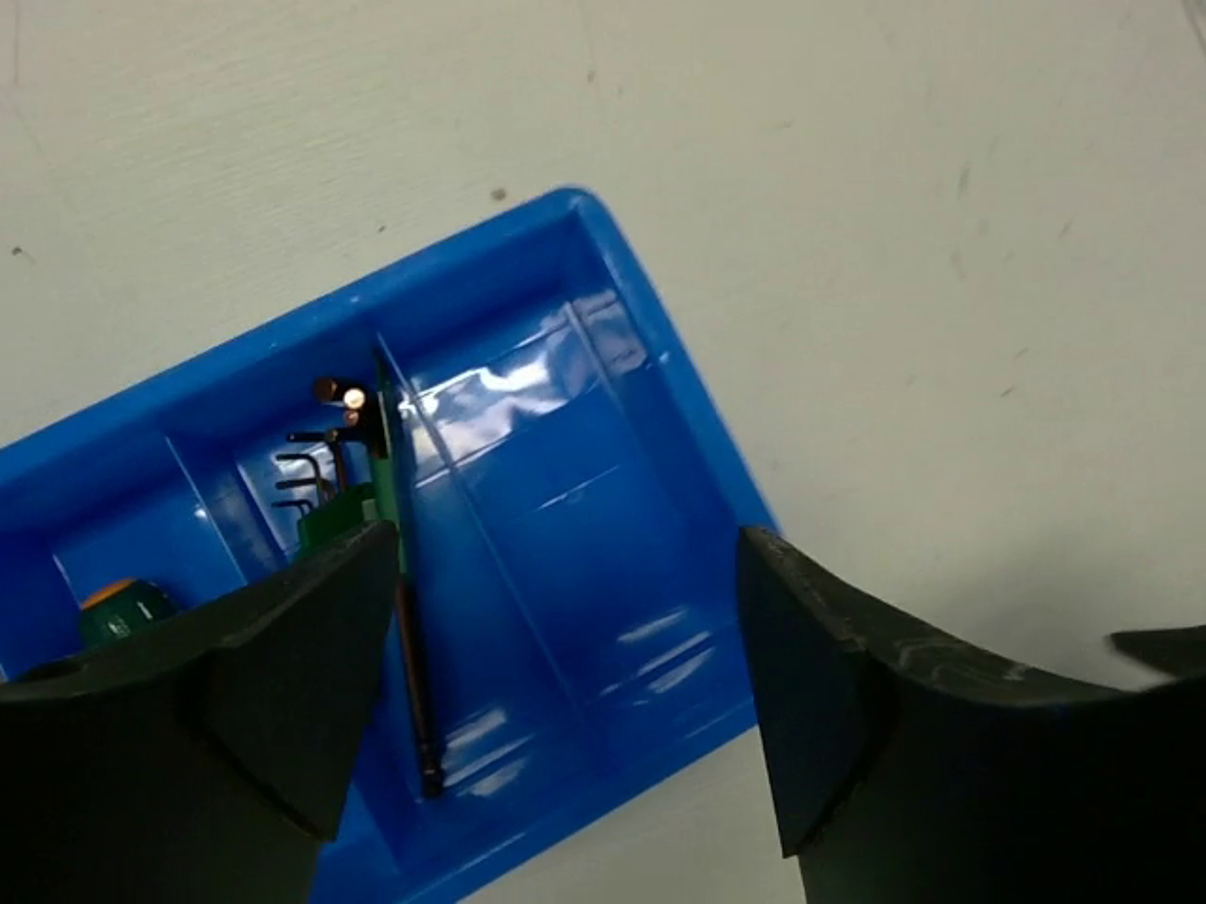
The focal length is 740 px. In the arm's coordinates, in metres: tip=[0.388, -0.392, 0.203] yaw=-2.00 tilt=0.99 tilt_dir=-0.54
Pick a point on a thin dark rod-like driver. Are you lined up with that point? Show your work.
Thin dark rod-like driver: pixel (411, 660)
Where the gripper would land if it went straight down: (512, 537)
Gap right in the image ≈ -0.042 m
Gap up in the image ≈ -0.051 m
Image right, in the arm's axes = (cos(yaw), sin(yaw)) = (cos(-2.00), sin(-2.00)) = (-0.416, -0.909)
Image up, in the arm's axes = (-sin(yaw), cos(yaw)) = (0.909, -0.416)
Move = gap right × image right + gap up × image up = -0.042 × (-0.416, -0.909) + (-0.051) × (0.909, -0.416) = (-0.029, 0.059) m
New position = tip + move = (0.388, -0.392) + (-0.029, 0.059) = (0.359, -0.333) m
Distance to move = √((-0.029)² + 0.059²) = 0.066 m
Lined up (within 0.02 m)? 0.066 ≥ 0.02, so no
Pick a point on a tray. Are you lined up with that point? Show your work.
Tray: pixel (641, 322)
Where the gripper would land if it went straight down: (512, 537)
Gap right in the image ≈ 0.041 m
Gap up in the image ≈ 0.077 m
Image right, in the arm's axes = (cos(yaw), sin(yaw)) = (cos(-2.00), sin(-2.00)) = (-0.416, -0.909)
Image up, in the arm's axes = (-sin(yaw), cos(yaw)) = (0.909, -0.416)
Move = gap right × image right + gap up × image up = 0.041 × (-0.416, -0.909) + 0.077 × (0.909, -0.416) = (0.053, -0.069) m
New position = tip + move = (0.388, -0.392) + (0.053, -0.069) = (0.441, -0.461) m
Distance to move = √(0.053² + (-0.069)²) = 0.087 m
Lined up (within 0.02 m)? 0.087 ≥ 0.02, so no
